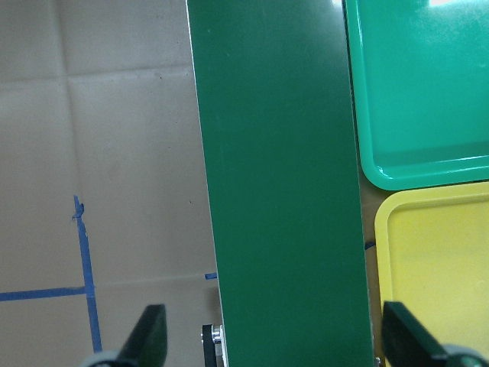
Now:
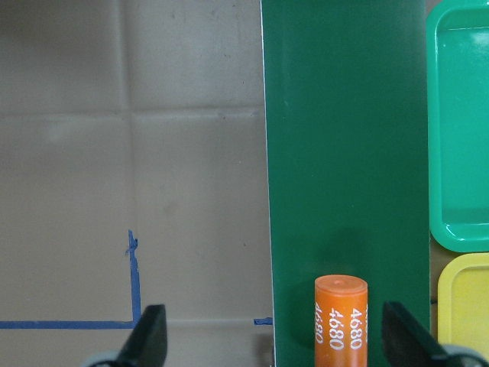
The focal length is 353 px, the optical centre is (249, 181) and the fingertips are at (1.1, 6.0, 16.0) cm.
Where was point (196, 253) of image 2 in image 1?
[143, 213]
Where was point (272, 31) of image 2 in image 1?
out of view
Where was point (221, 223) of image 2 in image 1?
[166, 182]
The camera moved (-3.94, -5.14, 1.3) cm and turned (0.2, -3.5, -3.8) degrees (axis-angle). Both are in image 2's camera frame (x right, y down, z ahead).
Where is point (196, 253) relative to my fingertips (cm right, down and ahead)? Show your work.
Same point in image 1: (143, 213)
Lens distortion: small
Corrected for the turn = (143, 213) rotated by (-0.2, 3.5, 3.8) degrees = (164, 207)
Shift in y = 207 - 253 = -46 px
Pixels from centre = 207 - 181 = 26 px
Depth = (focal length * move down - pixels from centre * move ahead) / shift = (353 * (-5.14) - 26 * 1.3) / (-46) = (-1814.42 - 33.8) / (-46) = -1848.22 / (-46) = 40.2 cm
Right of the camera = (x - centre x) * depth / focal length = (196 - 249) * 40.2 / 353 = -6.0 cm
Down from the camera = (y - centre y) * depth / focal length = (253 - 181) * 40.2 / 353 = 8.2 cm
From the fingertips = (right, down, depth) - fingertips = (-6.0, 8.2, 40.2) - (1.1, 6.0, 16.0) = (-7.1, 2.2, 24.2) cm
Between the fingers? no
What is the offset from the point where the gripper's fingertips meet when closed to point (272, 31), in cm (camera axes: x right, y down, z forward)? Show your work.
Same point in image 1: out of view, so can't triangulate
Depth ≈ 31.9 cm
Right of the camera = (x - centre x) * depth / focal length = (272 - 249) * 31.9 / 353 = 2.1 cm
Down from the camera = (y - centre y) * depth / focal length = (31 - 181) * 31.9 / 353 = -13.6 cm
From the fingertips = (right, down, depth) - fingertips = (2.1, -13.6, 31.9) - (1.1, 6.0, 16.0) = (1.0, -19.6, 15.9) cm
Between the fingers? no
